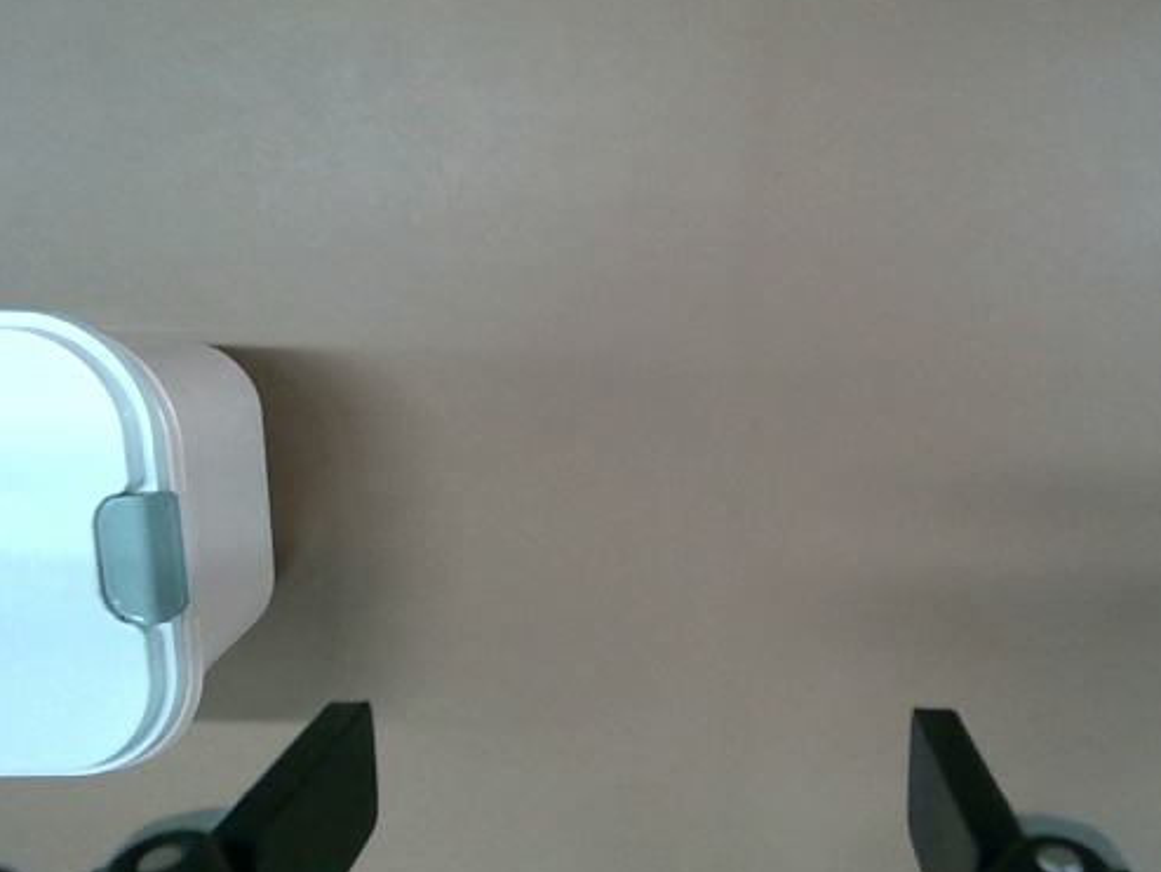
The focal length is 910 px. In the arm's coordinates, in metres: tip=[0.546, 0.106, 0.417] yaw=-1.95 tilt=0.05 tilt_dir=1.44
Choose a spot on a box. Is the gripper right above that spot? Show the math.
Box: at (48, 541)
Going straight down, the gripper lands at: (720, 411)
Error right in the picture ≈ -0.315 m
Error up in the picture ≈ -0.037 m
Picture right, in the arm's axes = (cos(yaw), sin(yaw)) = (cos(-1.95), sin(-1.95)) = (-0.370, -0.929)
Picture up, in the arm's axes = (-sin(yaw), cos(yaw)) = (0.929, -0.370)
Move = error right · picture right + error up · picture up = -0.315 · (-0.370, -0.929) + (-0.037) · (0.929, -0.370) = (0.082, 0.306) m
New position = tip + move = (0.546, 0.106) + (0.082, 0.306) = (0.628, 0.412) m
Distance to move = √(0.082² + 0.306²) = 0.317 m
Lined up (within 0.02 m)? 0.317 ≥ 0.02, so no
